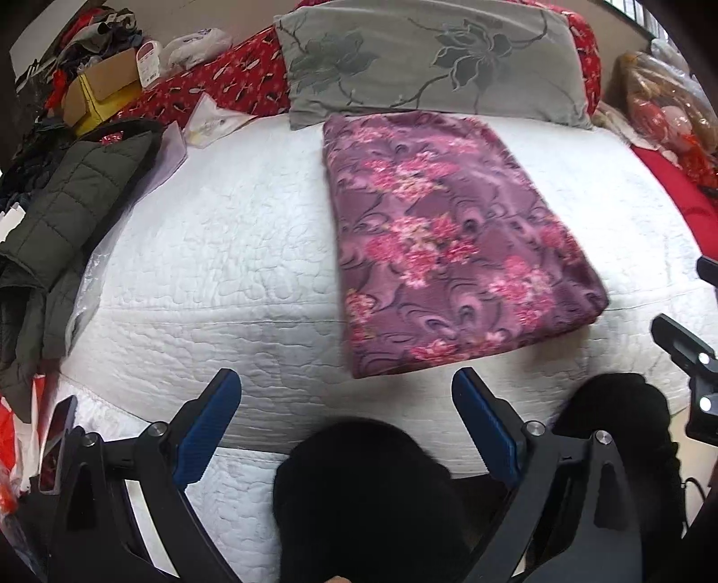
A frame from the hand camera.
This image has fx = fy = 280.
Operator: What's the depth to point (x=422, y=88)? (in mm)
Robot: About 288 mm.
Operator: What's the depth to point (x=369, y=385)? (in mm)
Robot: About 148 mm.
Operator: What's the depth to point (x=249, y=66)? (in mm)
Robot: About 341 mm.
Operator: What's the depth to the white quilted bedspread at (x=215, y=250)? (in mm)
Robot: About 198 mm.
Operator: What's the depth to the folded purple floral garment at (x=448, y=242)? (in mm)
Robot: About 142 mm.
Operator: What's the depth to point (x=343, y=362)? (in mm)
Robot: About 150 mm.
